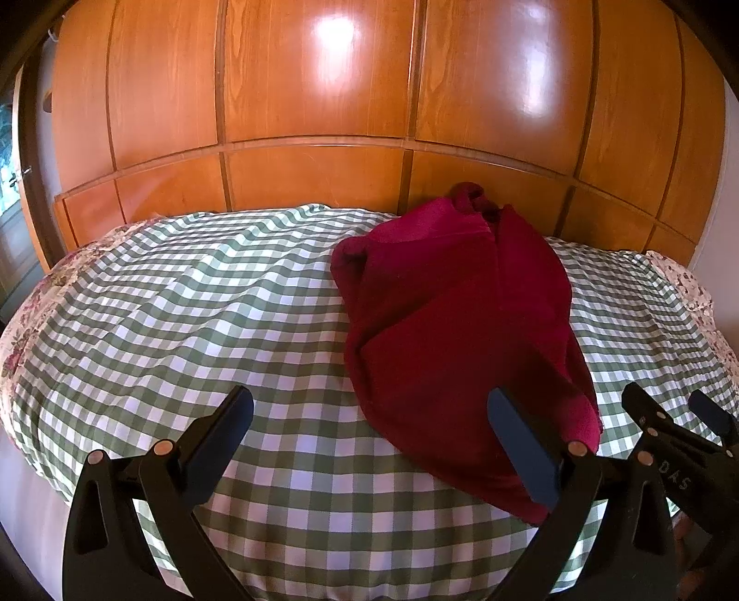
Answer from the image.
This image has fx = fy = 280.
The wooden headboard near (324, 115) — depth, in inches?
18.3
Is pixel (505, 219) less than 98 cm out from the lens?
yes
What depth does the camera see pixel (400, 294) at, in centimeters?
28.1
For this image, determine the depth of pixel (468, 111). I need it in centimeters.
43.6
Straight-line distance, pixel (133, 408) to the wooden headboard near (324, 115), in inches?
22.4
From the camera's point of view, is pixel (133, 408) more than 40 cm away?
no
